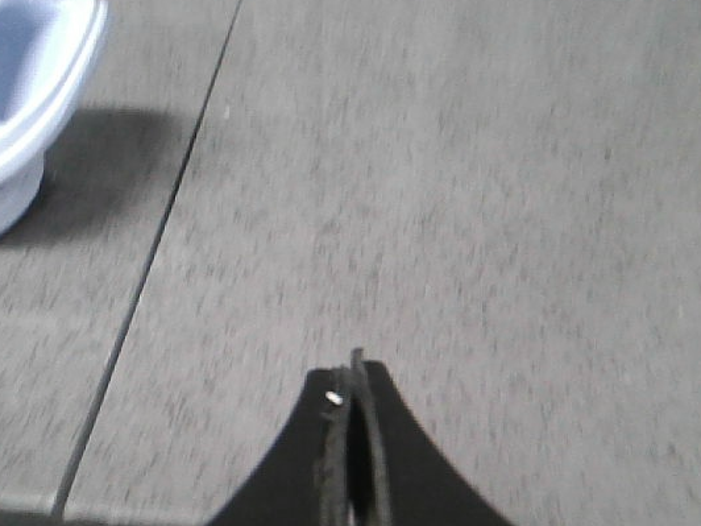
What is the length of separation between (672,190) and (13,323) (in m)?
0.340

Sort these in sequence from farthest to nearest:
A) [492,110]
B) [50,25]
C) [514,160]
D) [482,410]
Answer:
1. [492,110]
2. [514,160]
3. [50,25]
4. [482,410]

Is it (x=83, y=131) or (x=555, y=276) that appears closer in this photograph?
(x=555, y=276)

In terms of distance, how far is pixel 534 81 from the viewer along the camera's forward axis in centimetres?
42.0

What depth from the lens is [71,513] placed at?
9.51 inches

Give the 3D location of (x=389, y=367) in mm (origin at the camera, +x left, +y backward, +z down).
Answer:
(-17, -283, 45)

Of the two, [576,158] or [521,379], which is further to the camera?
[576,158]

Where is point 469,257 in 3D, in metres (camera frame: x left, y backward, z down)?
(-0.059, -0.324, -0.003)

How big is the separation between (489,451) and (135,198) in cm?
21.5

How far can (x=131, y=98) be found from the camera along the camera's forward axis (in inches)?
15.51

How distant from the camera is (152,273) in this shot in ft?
1.017

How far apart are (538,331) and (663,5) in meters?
0.323

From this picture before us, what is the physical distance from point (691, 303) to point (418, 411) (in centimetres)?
14.4

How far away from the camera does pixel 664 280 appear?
32.0 cm

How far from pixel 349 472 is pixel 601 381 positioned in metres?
0.213

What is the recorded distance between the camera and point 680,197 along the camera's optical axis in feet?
1.170

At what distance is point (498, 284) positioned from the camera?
315 mm

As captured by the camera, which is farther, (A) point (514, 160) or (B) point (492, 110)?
(B) point (492, 110)

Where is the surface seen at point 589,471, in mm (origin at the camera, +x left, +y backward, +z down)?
(-92, -258, 80)

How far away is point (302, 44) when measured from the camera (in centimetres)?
43.8

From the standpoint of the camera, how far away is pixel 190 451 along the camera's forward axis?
0.256 metres

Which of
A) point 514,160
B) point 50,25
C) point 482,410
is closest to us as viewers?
point 482,410

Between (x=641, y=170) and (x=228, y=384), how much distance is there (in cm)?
25.6
